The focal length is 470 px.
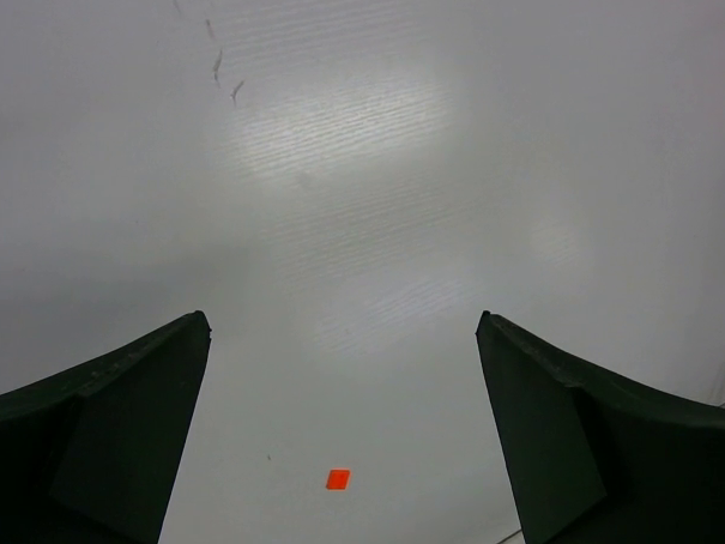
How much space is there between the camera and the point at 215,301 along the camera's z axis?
311 mm

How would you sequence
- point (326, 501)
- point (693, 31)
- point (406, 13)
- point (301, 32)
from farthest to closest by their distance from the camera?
point (693, 31) → point (326, 501) → point (406, 13) → point (301, 32)

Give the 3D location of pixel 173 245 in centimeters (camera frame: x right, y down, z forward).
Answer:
(-11.8, -1.7, 29.3)

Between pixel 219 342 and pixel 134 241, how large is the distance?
0.09 metres

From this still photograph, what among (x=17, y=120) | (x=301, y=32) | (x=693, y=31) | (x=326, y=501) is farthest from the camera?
(x=693, y=31)

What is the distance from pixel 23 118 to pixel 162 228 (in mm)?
90

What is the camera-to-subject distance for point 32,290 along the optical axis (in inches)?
10.58

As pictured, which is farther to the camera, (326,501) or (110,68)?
(326,501)

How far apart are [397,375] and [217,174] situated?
0.21 m

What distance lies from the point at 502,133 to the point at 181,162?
0.788 ft

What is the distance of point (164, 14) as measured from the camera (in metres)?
0.26

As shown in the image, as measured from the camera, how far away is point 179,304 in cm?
30.2

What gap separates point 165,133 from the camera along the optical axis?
0.28 metres

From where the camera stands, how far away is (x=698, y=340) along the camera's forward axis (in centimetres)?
53.1

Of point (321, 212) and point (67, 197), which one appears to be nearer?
point (67, 197)

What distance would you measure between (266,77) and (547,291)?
297mm

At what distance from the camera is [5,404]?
7.9cm

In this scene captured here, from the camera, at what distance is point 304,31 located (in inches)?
11.61

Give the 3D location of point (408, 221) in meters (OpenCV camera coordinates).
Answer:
(0.034, -0.038, 0.353)

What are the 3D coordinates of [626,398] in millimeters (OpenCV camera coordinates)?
(44, 21, 79)

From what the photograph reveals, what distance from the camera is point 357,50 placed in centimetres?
31.0

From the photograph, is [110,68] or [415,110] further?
[415,110]

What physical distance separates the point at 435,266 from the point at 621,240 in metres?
0.21
